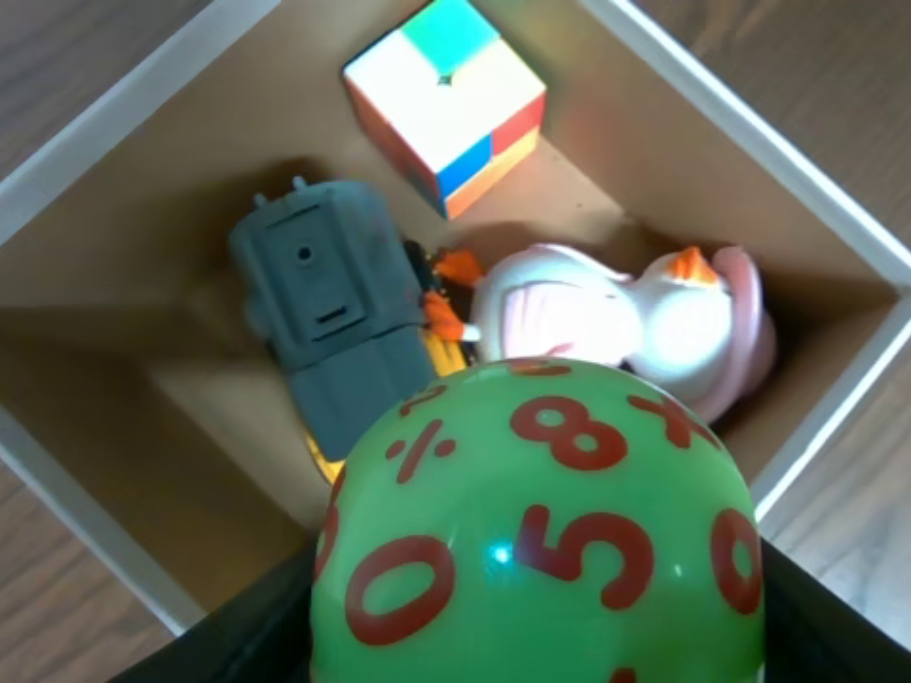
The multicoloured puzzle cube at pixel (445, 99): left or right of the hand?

Left

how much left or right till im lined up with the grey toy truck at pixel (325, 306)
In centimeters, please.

Left: 6 centimeters

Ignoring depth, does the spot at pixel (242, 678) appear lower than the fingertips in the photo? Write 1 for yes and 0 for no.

1

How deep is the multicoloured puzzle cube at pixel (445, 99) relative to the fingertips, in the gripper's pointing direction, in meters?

Approximately 0.15 meters

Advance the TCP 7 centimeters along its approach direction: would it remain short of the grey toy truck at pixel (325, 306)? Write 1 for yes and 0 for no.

1

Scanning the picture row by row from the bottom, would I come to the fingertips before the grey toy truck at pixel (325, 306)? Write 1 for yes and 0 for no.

1

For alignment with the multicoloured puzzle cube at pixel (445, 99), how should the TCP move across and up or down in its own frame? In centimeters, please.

Left: 3 centimeters and up: 5 centimeters

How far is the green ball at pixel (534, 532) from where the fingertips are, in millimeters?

Approximately 33 millimeters

